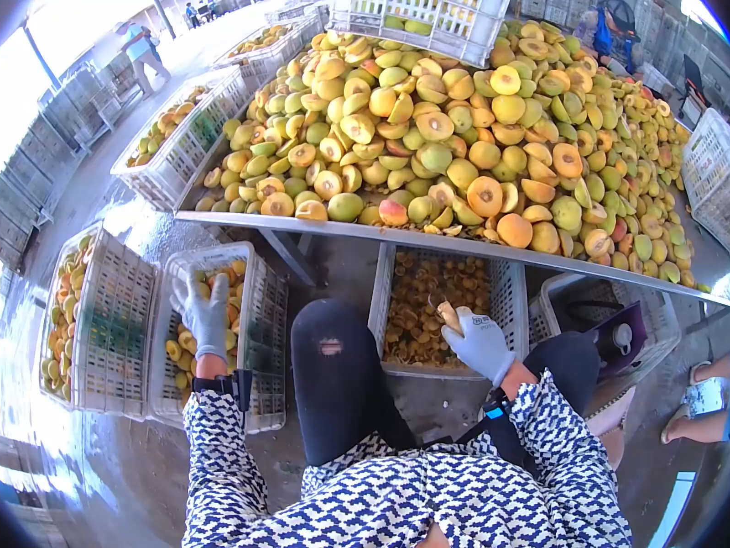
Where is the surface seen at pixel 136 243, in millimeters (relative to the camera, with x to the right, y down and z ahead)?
(-1234, -158, 1140)

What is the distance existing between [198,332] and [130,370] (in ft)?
1.485

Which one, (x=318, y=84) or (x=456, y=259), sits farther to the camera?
(x=456, y=259)

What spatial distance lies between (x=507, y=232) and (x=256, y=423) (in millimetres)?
708

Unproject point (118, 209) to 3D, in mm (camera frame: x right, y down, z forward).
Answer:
(-1647, -422, 1295)

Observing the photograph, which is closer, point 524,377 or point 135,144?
point 524,377

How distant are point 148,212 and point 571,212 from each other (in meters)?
1.785

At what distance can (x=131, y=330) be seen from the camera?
570 millimetres

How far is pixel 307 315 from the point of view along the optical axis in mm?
427

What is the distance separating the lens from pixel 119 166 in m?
0.646

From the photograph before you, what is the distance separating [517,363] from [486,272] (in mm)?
545

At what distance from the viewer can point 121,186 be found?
140.0 cm

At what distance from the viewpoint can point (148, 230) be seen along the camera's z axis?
1.163 metres

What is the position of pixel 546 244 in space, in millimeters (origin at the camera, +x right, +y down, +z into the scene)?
(318, -51, 416)

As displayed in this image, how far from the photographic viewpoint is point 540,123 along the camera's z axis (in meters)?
0.390

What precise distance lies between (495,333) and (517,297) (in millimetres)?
279

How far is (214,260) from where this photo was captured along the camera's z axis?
771 mm

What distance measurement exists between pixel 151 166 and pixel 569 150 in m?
0.984

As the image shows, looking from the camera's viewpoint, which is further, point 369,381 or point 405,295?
point 405,295

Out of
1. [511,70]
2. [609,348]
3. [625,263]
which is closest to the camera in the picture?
[511,70]

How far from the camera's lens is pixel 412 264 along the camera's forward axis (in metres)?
0.887

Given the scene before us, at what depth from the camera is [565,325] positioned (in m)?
0.660

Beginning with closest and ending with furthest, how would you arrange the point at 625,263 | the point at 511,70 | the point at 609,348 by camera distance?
the point at 511,70
the point at 625,263
the point at 609,348
